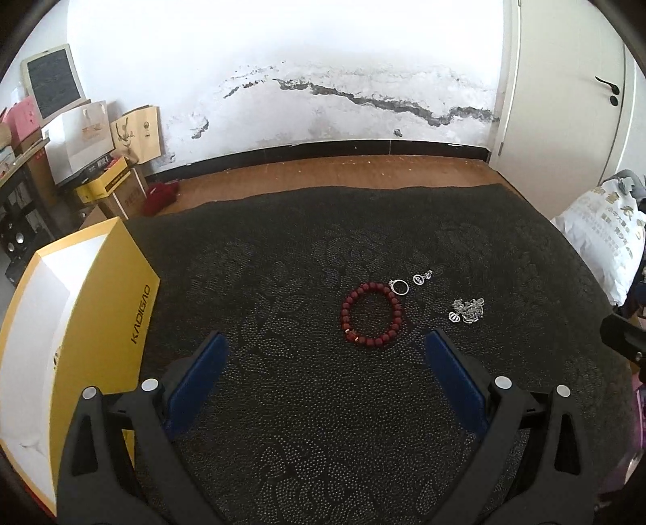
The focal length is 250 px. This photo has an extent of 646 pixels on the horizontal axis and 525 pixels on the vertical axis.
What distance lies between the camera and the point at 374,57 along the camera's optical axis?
1007 millimetres

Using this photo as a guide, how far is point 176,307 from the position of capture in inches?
9.71

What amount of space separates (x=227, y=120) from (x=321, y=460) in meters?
1.544

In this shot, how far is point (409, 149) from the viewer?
143.6 centimetres

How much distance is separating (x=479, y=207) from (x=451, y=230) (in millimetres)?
107

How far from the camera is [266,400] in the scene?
182 mm

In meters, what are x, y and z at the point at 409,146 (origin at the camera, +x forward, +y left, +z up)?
(1.420, -0.550, 0.744)

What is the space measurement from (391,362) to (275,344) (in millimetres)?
106

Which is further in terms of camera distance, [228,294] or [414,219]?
[414,219]

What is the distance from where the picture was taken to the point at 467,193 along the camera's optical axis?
383 millimetres

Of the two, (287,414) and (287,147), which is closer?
(287,414)

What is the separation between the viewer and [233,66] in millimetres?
969

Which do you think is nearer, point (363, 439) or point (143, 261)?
point (363, 439)

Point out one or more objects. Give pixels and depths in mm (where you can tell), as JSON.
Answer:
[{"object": "small silver charm", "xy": [420, 279], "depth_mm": 261}, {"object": "pendant", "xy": [467, 311], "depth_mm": 228}, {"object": "red bead bracelet", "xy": [372, 315]}, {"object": "silver ring", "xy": [399, 287]}, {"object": "dark patterned cloth", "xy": [307, 404], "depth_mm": 180}]

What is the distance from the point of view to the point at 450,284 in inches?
9.99

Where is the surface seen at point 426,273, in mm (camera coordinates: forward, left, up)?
(264, -116, -13)

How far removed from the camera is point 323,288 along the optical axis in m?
0.260

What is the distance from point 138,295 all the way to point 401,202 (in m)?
0.376
